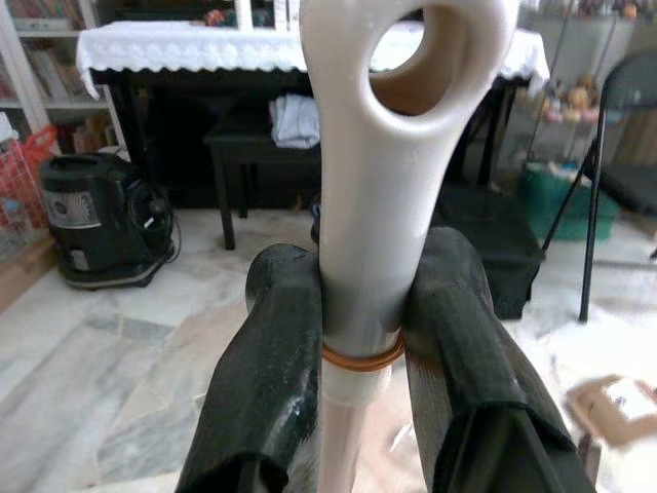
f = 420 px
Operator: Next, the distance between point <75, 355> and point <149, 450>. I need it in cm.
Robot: Roughly 38.1 cm.
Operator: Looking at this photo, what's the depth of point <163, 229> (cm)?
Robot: 138.1 cm, roughly.
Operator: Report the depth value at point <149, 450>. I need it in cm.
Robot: About 89.3 cm.
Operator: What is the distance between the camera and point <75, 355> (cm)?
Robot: 109.8 cm, roughly.
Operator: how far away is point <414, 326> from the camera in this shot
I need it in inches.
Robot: 3.2 in.
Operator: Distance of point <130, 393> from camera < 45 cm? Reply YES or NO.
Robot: NO
